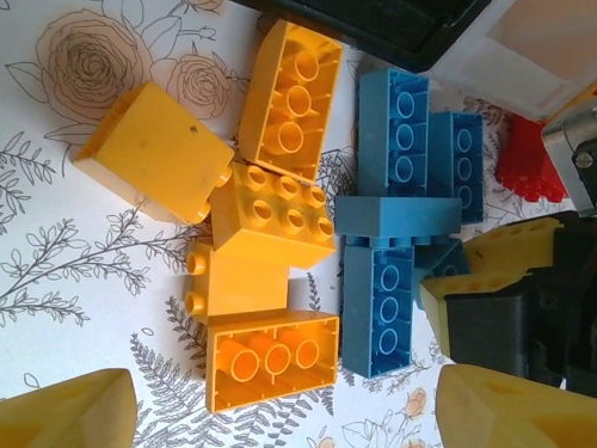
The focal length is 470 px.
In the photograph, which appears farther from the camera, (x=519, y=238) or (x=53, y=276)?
(x=519, y=238)

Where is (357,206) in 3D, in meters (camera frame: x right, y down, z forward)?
(0.028, -0.009, 0.225)

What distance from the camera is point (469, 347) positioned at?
8.72 inches

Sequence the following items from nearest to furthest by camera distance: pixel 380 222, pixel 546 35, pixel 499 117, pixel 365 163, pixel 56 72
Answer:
1. pixel 56 72
2. pixel 380 222
3. pixel 365 163
4. pixel 546 35
5. pixel 499 117

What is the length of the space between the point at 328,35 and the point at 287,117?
0.040m

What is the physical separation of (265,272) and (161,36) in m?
0.103

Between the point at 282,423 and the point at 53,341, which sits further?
the point at 282,423

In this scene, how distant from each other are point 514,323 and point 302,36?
0.495 ft

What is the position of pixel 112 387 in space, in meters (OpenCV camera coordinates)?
(-0.033, 0.029, 0.082)

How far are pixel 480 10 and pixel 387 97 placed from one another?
2.13 inches

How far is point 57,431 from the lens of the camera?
6.6cm

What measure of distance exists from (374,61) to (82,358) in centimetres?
19.8

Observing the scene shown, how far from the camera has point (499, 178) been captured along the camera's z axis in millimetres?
327

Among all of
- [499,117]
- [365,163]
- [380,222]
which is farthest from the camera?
[499,117]

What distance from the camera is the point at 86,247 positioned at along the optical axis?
166 millimetres

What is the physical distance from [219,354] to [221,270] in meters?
0.034

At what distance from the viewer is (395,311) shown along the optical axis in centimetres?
23.9

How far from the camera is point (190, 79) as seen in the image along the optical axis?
18.6 centimetres

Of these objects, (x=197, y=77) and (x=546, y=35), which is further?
(x=546, y=35)

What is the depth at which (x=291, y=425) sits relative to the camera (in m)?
0.230

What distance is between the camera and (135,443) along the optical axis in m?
0.181

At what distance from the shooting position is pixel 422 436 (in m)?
0.295

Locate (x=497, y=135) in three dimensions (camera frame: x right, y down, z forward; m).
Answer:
(0.138, -0.061, 0.327)
